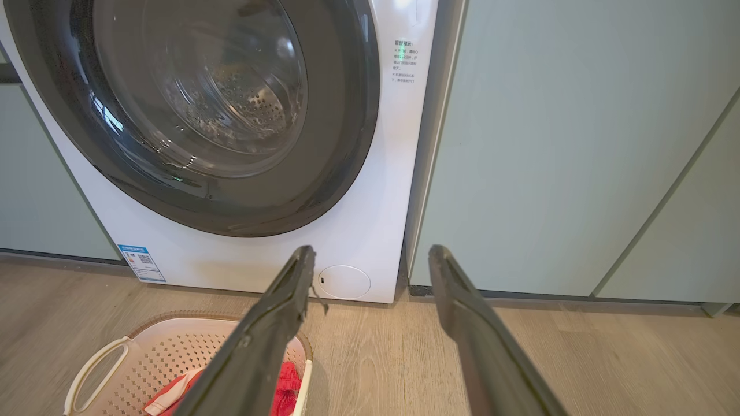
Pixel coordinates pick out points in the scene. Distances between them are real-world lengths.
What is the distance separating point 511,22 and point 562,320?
26.28 inches

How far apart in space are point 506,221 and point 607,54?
286 mm

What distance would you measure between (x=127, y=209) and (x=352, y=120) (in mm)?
481

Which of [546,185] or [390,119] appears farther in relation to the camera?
[546,185]

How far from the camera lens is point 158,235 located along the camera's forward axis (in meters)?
0.56

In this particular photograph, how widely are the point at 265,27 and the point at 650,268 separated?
0.85 m

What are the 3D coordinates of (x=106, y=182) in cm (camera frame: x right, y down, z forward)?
(-46.9, -4.4, 49.5)

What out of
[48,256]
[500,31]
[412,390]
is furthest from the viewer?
[48,256]

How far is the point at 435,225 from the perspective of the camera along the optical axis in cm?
52.9

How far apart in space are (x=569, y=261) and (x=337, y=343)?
50.9 cm

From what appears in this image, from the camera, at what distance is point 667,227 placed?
0.52 m

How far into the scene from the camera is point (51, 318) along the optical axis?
0.61m

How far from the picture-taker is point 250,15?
35.8 cm

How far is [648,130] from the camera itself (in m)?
0.42

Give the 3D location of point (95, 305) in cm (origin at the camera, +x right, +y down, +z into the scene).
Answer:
(-64.1, 23.1, 64.1)

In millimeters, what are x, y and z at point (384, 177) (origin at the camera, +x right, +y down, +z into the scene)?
(27, -48, 460)

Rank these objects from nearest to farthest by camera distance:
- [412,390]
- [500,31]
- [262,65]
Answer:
1. [500,31]
2. [262,65]
3. [412,390]

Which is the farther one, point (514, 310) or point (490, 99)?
point (514, 310)

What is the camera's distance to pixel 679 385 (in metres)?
0.54

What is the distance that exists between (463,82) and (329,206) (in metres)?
0.27

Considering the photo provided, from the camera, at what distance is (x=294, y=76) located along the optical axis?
1.302 ft

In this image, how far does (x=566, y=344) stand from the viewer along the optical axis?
0.62 meters

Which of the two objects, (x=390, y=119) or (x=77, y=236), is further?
(x=77, y=236)
